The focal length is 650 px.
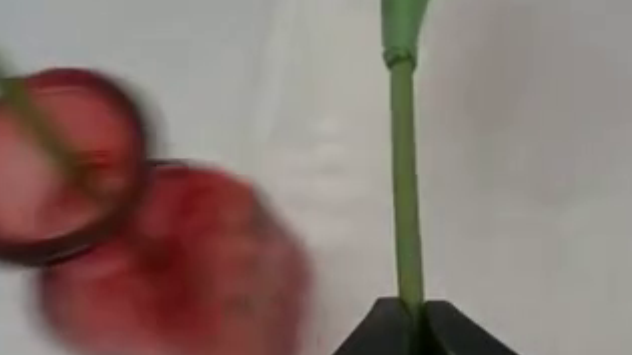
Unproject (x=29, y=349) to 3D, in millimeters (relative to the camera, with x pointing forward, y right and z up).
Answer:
(214, -93, -57)

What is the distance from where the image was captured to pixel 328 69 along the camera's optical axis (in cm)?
24.4

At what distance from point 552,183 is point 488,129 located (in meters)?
0.029

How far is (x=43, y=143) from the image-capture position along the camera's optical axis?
111mm

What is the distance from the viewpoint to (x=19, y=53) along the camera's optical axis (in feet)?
0.879

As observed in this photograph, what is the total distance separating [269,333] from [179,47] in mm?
129

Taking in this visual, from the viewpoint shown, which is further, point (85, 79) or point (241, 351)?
point (241, 351)

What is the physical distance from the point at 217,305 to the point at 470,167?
0.109m

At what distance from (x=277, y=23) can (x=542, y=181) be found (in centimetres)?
11.7

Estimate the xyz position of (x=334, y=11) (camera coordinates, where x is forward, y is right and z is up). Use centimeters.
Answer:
(25.6, 0.7, 6.4)

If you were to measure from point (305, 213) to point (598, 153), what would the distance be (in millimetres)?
101

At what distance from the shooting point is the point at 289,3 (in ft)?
0.853

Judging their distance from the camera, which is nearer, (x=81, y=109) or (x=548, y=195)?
(x=81, y=109)

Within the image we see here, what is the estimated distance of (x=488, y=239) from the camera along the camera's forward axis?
20.7 centimetres

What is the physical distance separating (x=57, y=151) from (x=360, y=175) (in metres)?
0.127

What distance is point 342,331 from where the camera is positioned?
201 mm

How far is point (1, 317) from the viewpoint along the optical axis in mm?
220

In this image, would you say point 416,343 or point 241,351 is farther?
point 241,351

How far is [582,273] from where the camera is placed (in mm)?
198

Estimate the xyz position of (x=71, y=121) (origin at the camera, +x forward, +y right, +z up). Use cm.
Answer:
(11.3, -4.1, 0.9)

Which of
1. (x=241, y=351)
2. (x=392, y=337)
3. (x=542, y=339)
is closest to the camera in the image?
(x=392, y=337)

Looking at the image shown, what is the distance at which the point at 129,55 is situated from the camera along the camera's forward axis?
0.260m

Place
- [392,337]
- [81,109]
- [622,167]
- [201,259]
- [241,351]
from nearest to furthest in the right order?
[392,337], [81,109], [201,259], [241,351], [622,167]
